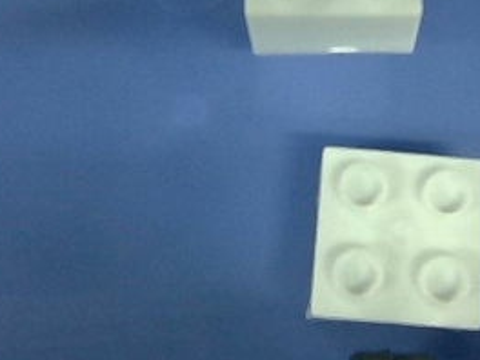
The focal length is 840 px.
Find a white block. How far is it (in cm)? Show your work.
Position in the image: (400, 217)
Edge pixels: (395, 322), (408, 153)
Apparent span = √((408 − 395)² + (322 − 153)²) = 169 px
Actual span ≈ 3.1 cm
Distance = focal length × actual span / apparent span = 840 × 3.1 / 169 = 15.4 cm
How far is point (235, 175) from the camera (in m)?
0.177
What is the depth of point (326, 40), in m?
0.163
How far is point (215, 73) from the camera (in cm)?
18.3
